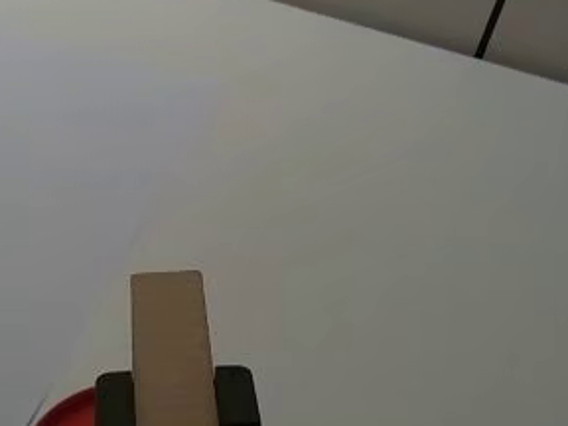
I'd like to know how much farther pixel (62, 275) is than the small tan wooden block at (170, 352) from where the camera is. Roughly is fine. Answer in a sentence.
Pixel (62, 275) sits deeper in the scene than the small tan wooden block at (170, 352), by 10 centimeters.
I'd like to know how much farther pixel (154, 62) is than pixel (340, 255) from where the camera is. Roughly is fine. Answer in a sentence.
Pixel (154, 62) sits deeper in the scene than pixel (340, 255), by 8 centimeters.
Pixel (344, 154) — depth? Roughly is fine. Answer in a sentence.
Relative to the camera, pixel (344, 154) sits at a depth of 36 centimeters.
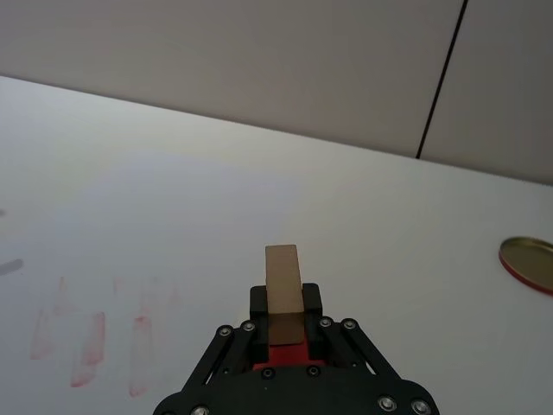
I'd like to know how much farther the gold lid at (528, 264) is than the stamp at (284, 281) from where the camera is. Roughly is fine. Answer in a sentence.
The gold lid at (528, 264) sits deeper in the scene than the stamp at (284, 281), by 12 centimeters.
Pixel (46, 208) — depth? Roughly is fine. Answer in a sentence.
Relative to the camera, pixel (46, 208) sits at a depth of 31 centimeters.
